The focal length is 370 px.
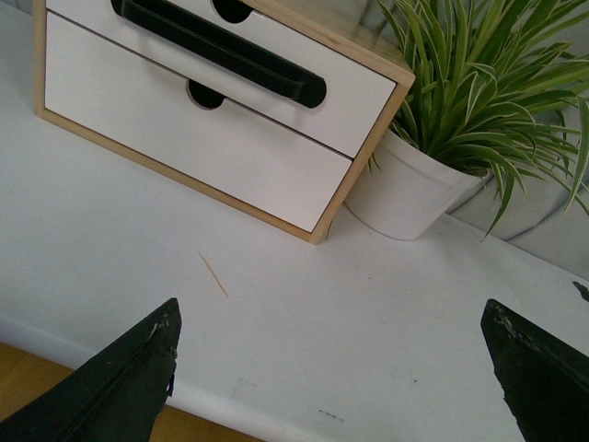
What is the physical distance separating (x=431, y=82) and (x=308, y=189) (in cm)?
21.8

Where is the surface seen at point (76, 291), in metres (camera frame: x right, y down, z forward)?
(-0.162, 0.049, 0.269)

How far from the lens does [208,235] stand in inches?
14.62

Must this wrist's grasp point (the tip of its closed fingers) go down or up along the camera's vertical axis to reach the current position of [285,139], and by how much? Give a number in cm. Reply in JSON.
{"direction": "up", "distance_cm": 10.8}

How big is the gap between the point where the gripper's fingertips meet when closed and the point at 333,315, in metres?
0.267

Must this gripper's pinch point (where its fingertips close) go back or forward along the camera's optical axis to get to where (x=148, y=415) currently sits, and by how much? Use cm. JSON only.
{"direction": "back", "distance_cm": 1.8}

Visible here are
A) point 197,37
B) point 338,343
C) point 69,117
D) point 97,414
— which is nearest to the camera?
point 97,414

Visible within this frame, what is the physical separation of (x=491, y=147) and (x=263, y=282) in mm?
292

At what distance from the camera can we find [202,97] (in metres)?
0.362

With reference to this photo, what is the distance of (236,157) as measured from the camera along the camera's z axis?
0.384 meters

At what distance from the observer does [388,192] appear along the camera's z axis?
47.6 cm

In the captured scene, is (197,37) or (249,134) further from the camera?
(249,134)

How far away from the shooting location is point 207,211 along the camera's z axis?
1.311 feet

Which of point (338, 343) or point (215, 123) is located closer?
point (338, 343)

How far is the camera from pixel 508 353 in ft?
0.289

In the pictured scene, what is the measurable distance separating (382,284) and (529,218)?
1.269 feet

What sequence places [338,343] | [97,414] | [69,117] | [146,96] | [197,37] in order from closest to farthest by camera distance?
1. [97,414]
2. [197,37]
3. [338,343]
4. [146,96]
5. [69,117]

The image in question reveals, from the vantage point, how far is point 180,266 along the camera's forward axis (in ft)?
1.075

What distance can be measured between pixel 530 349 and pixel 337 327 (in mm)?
276

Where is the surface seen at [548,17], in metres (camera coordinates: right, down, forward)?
(0.259, -0.213, 0.371)

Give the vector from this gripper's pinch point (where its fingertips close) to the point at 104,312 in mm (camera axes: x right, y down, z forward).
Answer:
(-147, 41, 165)

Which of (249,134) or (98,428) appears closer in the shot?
(98,428)

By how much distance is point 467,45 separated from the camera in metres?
0.374

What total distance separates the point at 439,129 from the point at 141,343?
0.459 meters

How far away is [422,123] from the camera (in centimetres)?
46.8

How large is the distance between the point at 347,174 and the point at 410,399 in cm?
21.6

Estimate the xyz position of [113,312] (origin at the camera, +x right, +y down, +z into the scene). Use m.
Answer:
(-0.133, 0.064, 0.268)
